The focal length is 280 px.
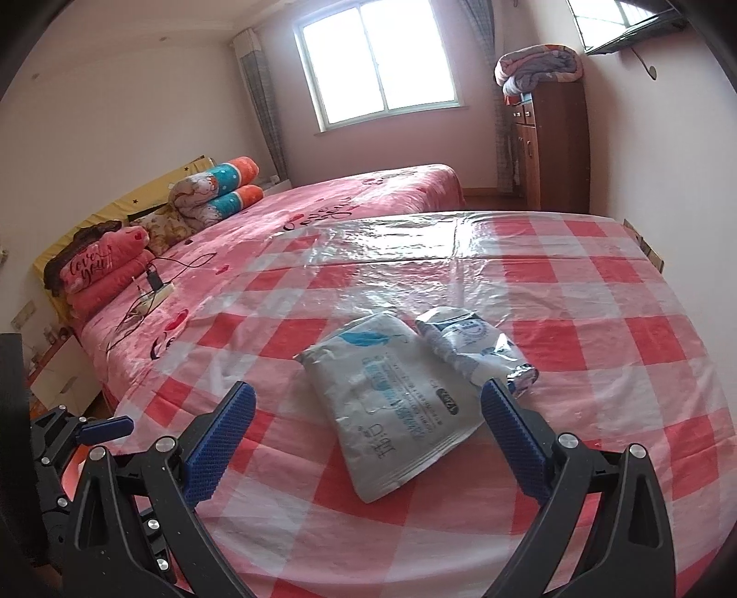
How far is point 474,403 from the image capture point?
0.512 feet

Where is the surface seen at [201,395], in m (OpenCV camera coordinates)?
(-0.163, 0.087, 0.228)

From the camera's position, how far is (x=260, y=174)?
2707 mm

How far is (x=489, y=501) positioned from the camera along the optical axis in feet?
0.377

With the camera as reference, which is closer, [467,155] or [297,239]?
[297,239]

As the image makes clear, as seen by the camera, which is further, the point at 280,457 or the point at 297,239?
the point at 297,239

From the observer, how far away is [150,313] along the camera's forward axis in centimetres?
73.1

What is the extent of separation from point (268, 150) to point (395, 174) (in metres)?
2.028

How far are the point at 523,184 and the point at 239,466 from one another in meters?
2.245

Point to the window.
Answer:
(377,59)

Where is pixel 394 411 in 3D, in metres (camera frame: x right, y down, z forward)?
(0.013, 0.063, 0.159)

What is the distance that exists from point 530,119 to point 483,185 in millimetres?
1211

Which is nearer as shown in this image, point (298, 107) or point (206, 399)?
point (206, 399)

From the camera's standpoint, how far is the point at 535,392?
0.160 metres

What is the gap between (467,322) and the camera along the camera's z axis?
0.197 m

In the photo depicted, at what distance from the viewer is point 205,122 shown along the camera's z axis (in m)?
2.039

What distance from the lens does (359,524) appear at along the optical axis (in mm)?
121

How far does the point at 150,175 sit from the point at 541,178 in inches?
111.85
